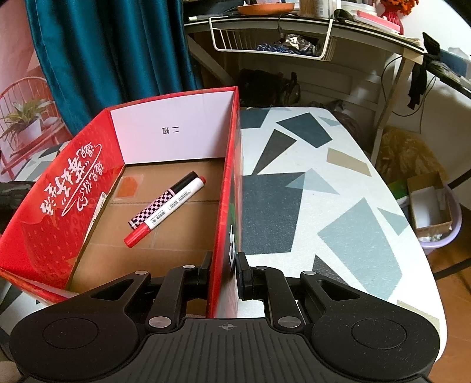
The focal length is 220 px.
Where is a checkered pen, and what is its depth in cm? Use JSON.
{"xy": [169, 193], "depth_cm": 29.8}
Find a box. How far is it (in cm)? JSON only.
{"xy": [62, 246], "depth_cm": 21.7}
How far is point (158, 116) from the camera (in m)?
0.313
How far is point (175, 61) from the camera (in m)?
0.566
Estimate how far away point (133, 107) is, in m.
0.304
